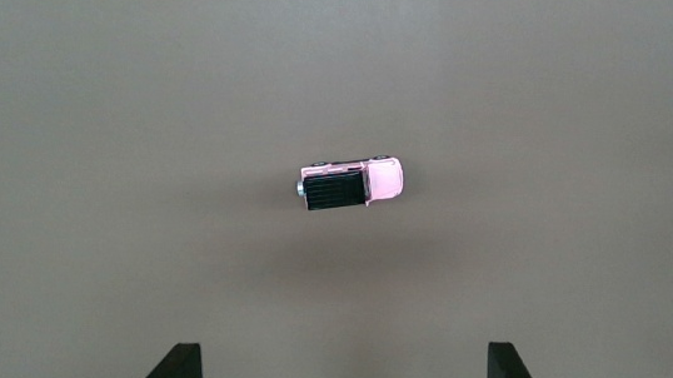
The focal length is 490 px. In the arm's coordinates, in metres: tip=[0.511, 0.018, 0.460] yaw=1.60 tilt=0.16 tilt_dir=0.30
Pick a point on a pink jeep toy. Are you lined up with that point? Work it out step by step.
Pink jeep toy: pixel (352, 184)
Going straight down, the gripper lands at: (351, 128)
Offset right in the picture ~ -0.002 m
Offset up in the picture ~ -0.060 m
Picture right, in the arm's axes = (cos(yaw), sin(yaw)) = (cos(1.60), sin(1.60)) = (-0.029, 1.000)
Picture up, in the arm's axes = (-sin(yaw), cos(yaw)) = (-1.000, -0.029)
Move = offset right * picture right + offset up * picture up = -0.002 * (-0.029, 1.000) + (-0.060) * (-1.000, -0.029) = (0.060, 0.000) m
New position = tip + move = (0.511, 0.018) + (0.060, 0.000) = (0.571, 0.018) m
Length of the move = sqrt(0.060**2 + 0.000**2) = 0.060 m
Lined up (within 0.02 m)? 0.060 >= 0.02, so no
